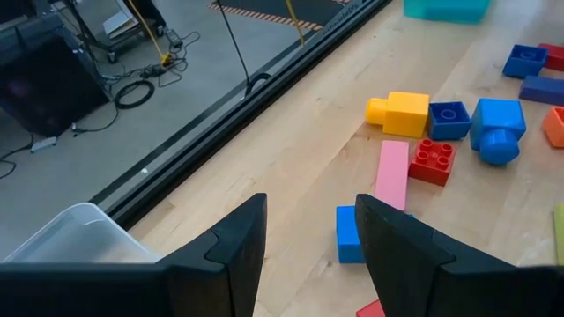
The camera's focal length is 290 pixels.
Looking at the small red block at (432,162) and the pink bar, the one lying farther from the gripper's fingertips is the small red block.
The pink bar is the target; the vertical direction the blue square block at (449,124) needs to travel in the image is down.
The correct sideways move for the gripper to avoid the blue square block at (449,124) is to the left.
